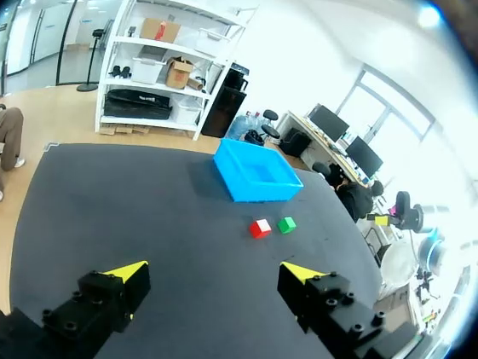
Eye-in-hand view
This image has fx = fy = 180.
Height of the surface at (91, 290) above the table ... 6.8 in
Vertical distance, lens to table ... 10.3 in
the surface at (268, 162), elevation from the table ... 1.1 in
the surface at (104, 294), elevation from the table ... 6.9 in
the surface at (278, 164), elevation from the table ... 2.1 in
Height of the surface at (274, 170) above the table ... 1.1 in
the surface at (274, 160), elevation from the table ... 2.0 in
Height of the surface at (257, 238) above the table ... 0.0 in
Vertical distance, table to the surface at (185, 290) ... 0.0 in
